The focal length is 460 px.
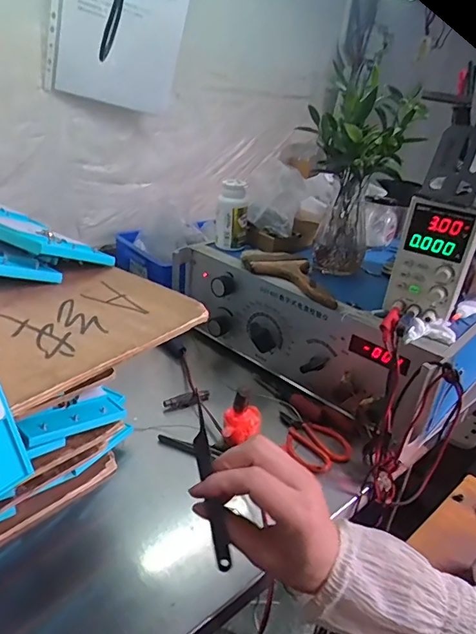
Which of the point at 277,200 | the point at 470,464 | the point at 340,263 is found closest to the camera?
the point at 340,263

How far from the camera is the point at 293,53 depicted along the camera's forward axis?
1.16 metres

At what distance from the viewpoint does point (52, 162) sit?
835mm

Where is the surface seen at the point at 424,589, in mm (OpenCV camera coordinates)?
(136, 200, 337)

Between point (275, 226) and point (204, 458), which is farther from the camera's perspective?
point (275, 226)

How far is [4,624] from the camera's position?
429 millimetres

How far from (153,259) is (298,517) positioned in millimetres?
646

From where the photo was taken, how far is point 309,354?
651mm

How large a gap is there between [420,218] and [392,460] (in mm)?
278

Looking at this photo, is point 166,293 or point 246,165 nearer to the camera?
point 166,293

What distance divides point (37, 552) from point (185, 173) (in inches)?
30.52

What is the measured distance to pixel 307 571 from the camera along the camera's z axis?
319mm

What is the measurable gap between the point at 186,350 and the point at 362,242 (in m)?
0.32

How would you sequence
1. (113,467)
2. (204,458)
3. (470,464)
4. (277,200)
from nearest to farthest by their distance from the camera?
(204,458)
(113,467)
(277,200)
(470,464)

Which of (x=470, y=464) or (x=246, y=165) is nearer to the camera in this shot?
(x=246, y=165)

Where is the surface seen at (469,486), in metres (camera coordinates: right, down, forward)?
(0.351, 0.257, 0.697)

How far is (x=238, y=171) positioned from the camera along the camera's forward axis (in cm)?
109.8

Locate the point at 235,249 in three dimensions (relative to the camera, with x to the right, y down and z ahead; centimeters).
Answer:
(-0.4, -11.0, 74.9)

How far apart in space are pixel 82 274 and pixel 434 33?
930mm

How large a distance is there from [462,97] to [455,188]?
0.20 m

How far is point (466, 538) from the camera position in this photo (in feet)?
2.04

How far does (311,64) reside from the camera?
3.706ft

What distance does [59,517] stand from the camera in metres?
0.49
